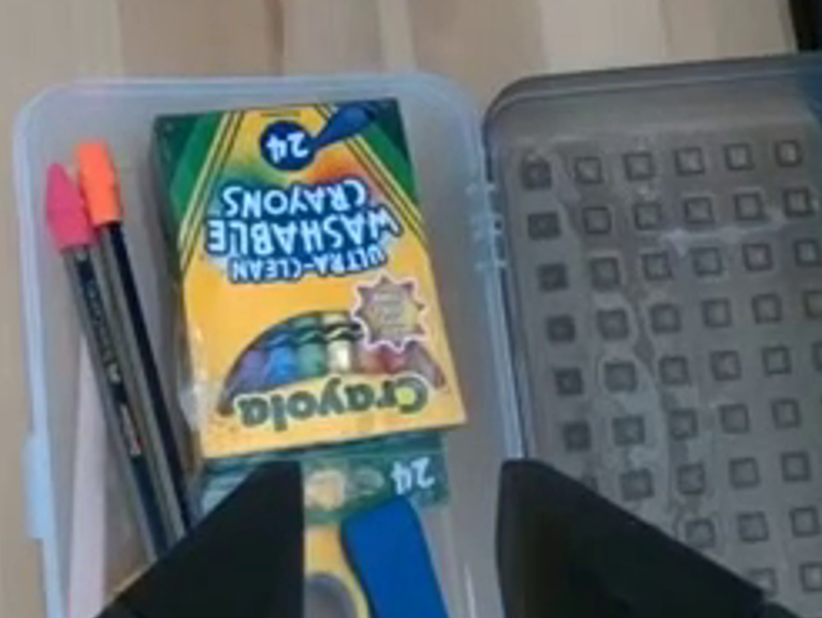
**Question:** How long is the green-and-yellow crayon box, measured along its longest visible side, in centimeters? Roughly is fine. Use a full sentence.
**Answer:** The longest visible dimension of the green-and-yellow crayon box is 10 cm.

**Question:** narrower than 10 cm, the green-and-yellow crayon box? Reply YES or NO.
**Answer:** YES

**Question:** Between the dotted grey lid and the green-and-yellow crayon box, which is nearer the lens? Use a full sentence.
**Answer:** In the comparison between the green-and-yellow crayon box and the dotted grey lid, the closer to the camera is the green-and-yellow crayon box.

